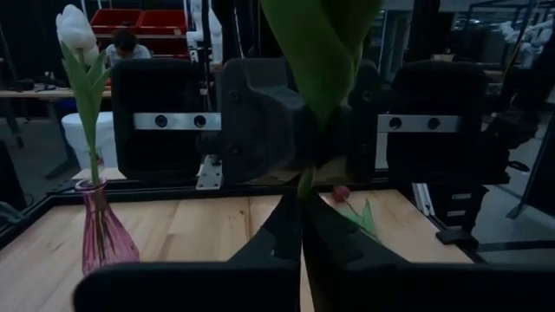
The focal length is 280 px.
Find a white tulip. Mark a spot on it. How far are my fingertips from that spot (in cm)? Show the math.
Where the fingertips would meet: pixel (305, 207), depth ≈ 11.0 cm
White tulip: pixel (74, 29), depth ≈ 29.7 cm
Ahead = object depth - fingertip depth = 29.7 - 11.0 = 18.7 cm
Right of the fingertips ≈ -22.9 cm
Down from the fingertips ≈ -15.7 cm
Total distance = √(ahead² + right² + down²) = √(18.7² + (-22.9)² + (-15.7)²) = 33.5 cm
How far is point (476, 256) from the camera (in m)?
0.44
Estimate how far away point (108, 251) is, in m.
0.36
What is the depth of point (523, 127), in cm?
59.0
